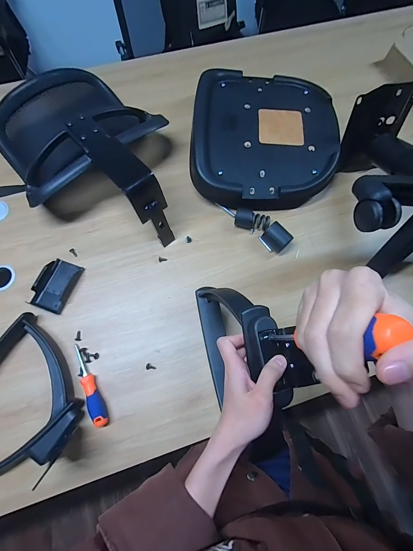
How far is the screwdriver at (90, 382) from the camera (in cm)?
56.8
